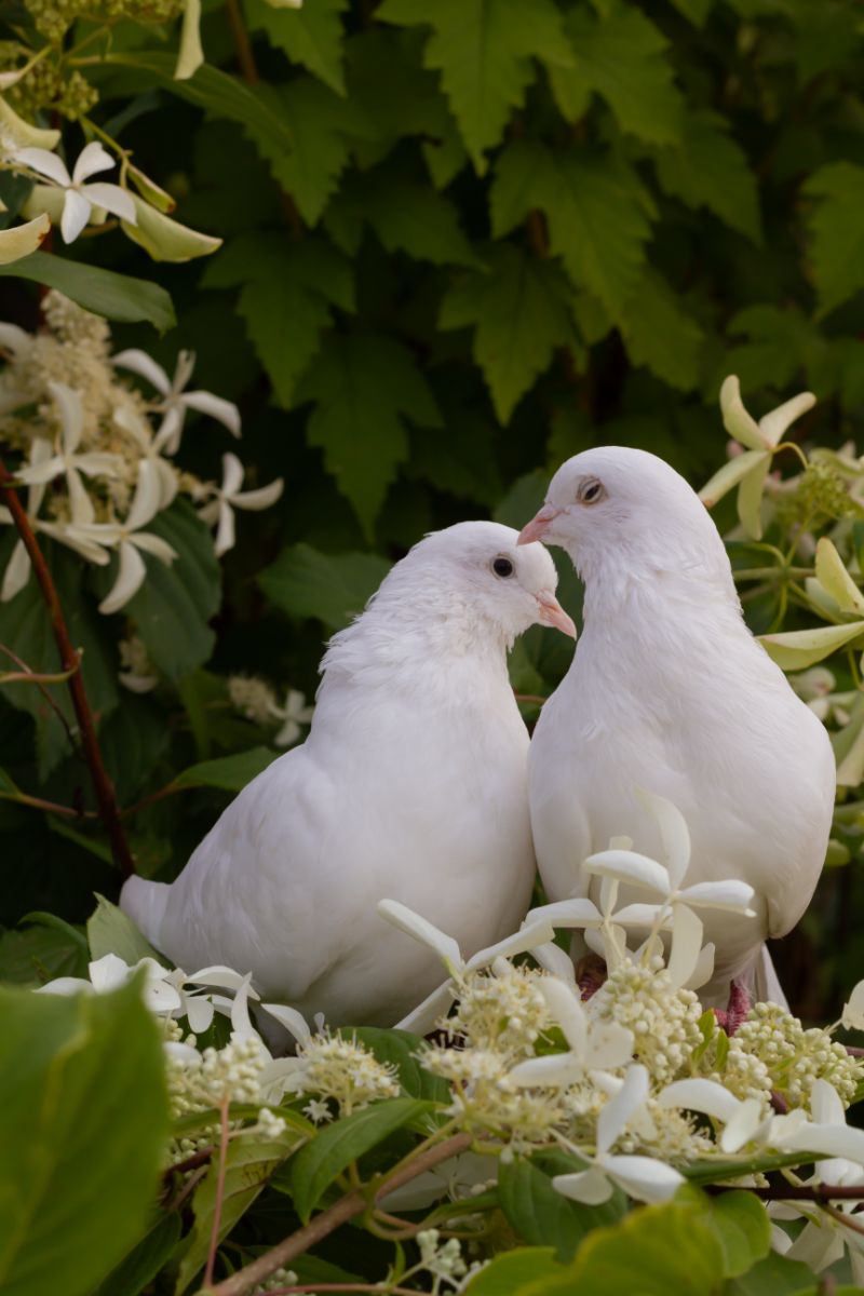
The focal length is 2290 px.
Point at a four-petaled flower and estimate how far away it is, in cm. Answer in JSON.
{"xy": [131, 539], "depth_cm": 121.0}
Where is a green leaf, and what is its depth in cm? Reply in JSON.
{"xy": [365, 414], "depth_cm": 141.7}
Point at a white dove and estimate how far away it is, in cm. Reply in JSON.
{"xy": [675, 714], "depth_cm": 93.4}
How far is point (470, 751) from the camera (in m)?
0.993
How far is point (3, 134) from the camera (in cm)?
100.8
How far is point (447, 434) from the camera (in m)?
1.503
